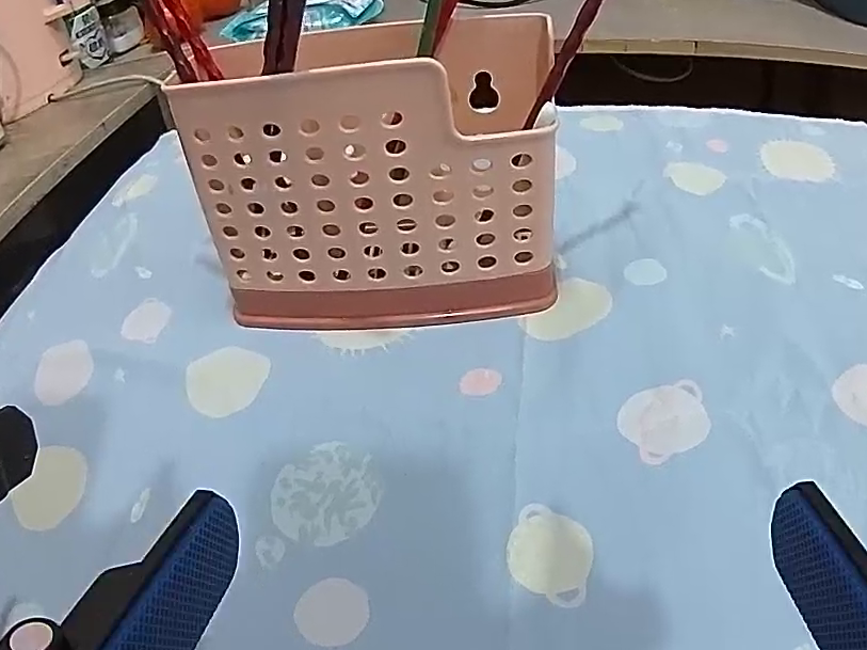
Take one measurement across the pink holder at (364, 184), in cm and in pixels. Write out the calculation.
Physical size ≈ 15.8 cm
Edges: (355, 28), (381, 328)
Size in the image = √((381 − 355)² + (328 − 28)²) = 301 px
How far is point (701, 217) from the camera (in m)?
0.41
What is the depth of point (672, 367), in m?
0.31
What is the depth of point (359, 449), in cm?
28.6
